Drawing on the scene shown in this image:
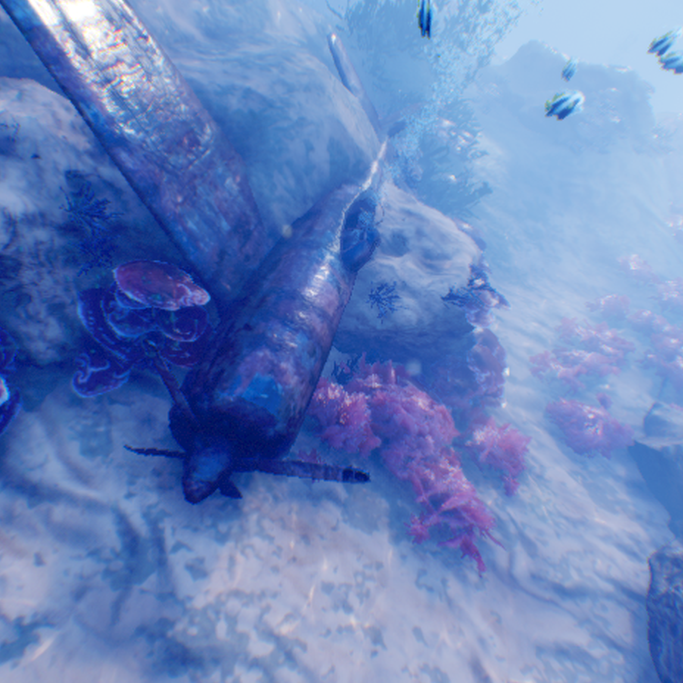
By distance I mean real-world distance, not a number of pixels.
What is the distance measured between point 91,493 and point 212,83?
678cm

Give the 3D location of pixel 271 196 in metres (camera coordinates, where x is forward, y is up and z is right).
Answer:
(7.92, 2.54, -1.21)

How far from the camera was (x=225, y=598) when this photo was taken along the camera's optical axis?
5241mm

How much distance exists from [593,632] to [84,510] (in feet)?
22.0

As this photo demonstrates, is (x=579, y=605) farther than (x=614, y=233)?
No

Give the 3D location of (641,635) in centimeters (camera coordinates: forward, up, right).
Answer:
(699, -398, 412)

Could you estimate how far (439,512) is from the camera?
6.90 metres

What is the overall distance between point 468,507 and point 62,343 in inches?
233

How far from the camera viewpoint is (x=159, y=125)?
591 cm

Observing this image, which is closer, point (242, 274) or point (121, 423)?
point (121, 423)

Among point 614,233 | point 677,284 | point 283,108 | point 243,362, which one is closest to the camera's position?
point 243,362

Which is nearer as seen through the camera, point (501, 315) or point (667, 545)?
point (667, 545)

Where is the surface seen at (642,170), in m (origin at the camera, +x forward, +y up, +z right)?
(20.75, 7.91, 13.74)

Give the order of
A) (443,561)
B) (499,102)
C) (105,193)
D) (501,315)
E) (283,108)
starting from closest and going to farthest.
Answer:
(105,193) → (443,561) → (283,108) → (501,315) → (499,102)

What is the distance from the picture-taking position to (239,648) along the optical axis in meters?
5.01

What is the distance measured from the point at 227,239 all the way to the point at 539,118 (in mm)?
19512

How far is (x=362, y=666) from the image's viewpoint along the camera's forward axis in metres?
5.46

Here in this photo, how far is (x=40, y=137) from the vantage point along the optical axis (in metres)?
5.46

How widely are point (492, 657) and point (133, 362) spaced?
566 cm

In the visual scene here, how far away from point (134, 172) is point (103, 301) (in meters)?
1.58

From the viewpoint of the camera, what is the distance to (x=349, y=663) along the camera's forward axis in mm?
5421

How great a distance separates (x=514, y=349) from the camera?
1283cm

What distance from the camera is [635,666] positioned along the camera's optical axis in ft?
21.8
